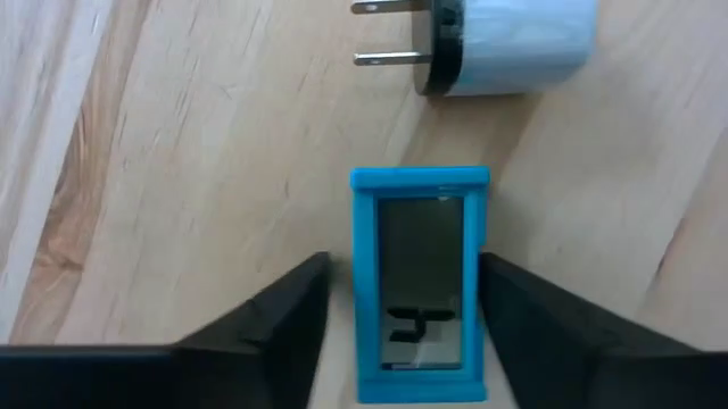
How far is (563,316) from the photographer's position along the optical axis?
0.066 meters

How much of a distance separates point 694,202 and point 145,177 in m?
0.146

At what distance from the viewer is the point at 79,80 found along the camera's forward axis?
9.7 cm

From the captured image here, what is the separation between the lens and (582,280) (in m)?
0.098

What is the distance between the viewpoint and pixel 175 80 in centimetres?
9.6

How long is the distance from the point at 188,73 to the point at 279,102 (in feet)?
0.082

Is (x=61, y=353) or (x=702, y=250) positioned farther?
(x=702, y=250)

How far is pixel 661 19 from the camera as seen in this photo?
0.089 m

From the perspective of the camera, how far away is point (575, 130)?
0.306ft

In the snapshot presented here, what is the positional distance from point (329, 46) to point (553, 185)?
6.8cm

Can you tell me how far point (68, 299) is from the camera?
0.105 metres

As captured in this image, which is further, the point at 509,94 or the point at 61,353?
the point at 509,94

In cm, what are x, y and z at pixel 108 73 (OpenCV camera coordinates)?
(-6.8, -3.5, 9.6)

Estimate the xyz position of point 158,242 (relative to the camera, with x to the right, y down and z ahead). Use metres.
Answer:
(-0.058, 0.010, 0.102)

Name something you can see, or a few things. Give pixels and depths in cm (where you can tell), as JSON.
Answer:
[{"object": "white plug-in charger", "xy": [512, 46], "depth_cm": 7.5}, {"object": "grey window", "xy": [420, 284]}]

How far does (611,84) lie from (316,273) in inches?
3.42

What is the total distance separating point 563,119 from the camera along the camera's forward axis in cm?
9.3
